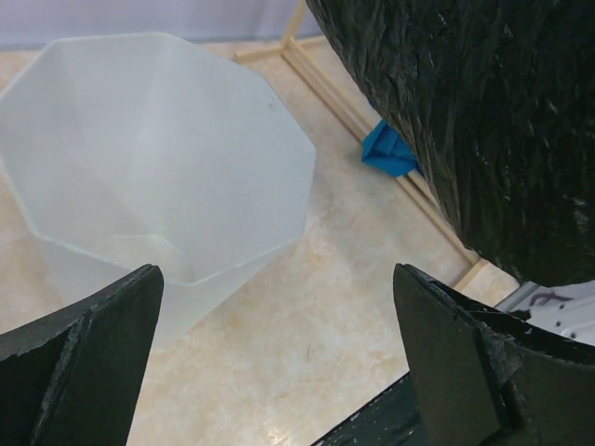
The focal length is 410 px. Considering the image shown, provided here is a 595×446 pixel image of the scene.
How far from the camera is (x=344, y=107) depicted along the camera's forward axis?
834 millimetres

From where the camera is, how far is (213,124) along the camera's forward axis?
382 millimetres

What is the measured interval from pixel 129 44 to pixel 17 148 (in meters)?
0.124

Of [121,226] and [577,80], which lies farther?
[121,226]

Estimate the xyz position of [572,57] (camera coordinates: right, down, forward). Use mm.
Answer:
(64, -39, 97)

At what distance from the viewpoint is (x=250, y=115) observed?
1.180 ft

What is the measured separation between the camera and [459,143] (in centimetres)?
11.8

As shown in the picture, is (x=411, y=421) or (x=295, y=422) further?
(x=411, y=421)

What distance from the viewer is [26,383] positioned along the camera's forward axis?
6.7cm

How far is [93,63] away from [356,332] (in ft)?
1.568

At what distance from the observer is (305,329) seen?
0.566m

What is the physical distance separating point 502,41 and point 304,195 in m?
0.221

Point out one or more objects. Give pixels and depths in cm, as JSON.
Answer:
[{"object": "bag", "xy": [529, 120], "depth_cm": 10.7}]

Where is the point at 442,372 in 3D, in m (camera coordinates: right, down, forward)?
(0.038, 0.039, 0.108)

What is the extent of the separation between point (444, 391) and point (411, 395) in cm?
52.3

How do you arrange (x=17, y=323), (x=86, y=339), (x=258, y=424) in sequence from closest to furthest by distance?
(x=86, y=339)
(x=17, y=323)
(x=258, y=424)

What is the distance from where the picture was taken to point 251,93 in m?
0.350

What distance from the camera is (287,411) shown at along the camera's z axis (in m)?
0.499
